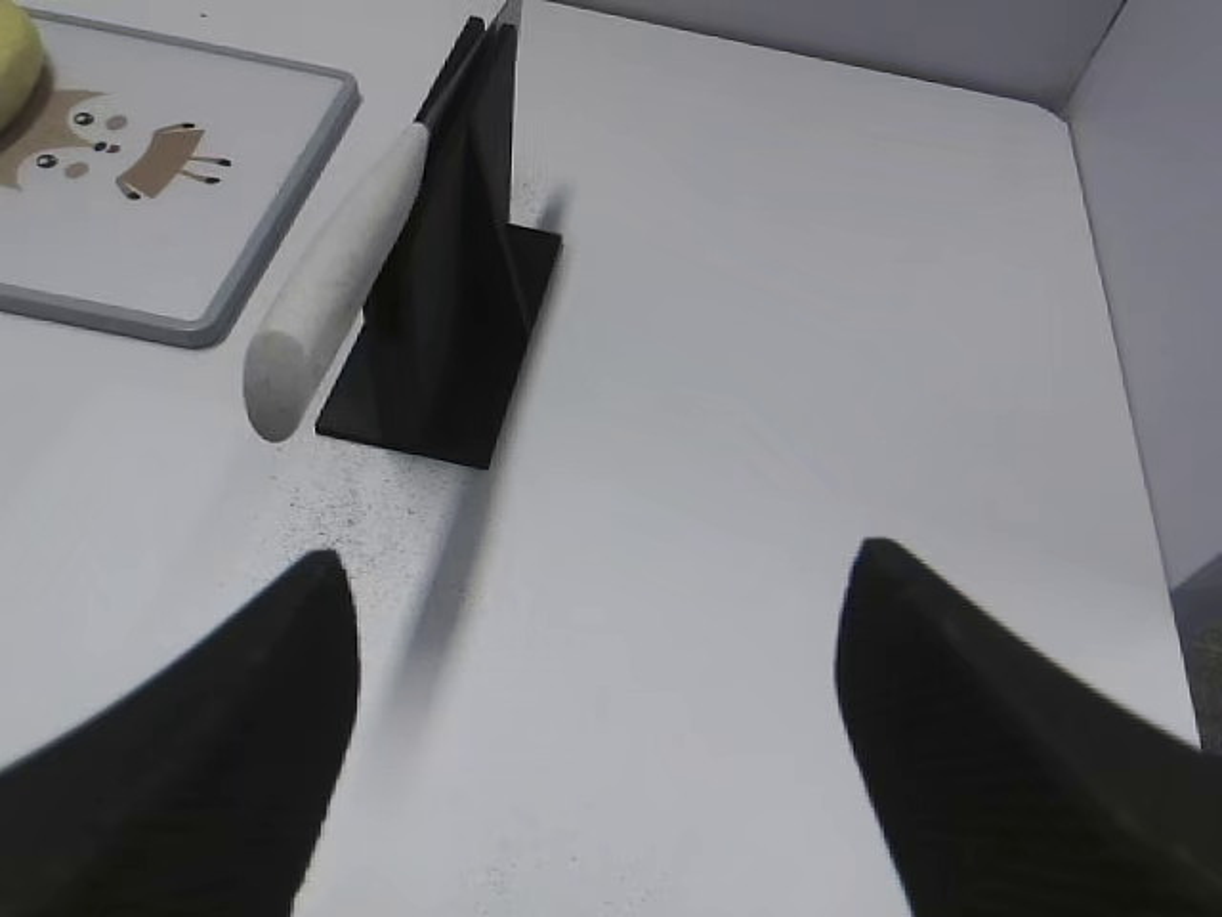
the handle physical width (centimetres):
2.1
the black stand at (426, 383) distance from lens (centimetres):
39.1
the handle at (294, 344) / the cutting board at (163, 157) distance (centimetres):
31.4
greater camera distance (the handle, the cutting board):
cutting board
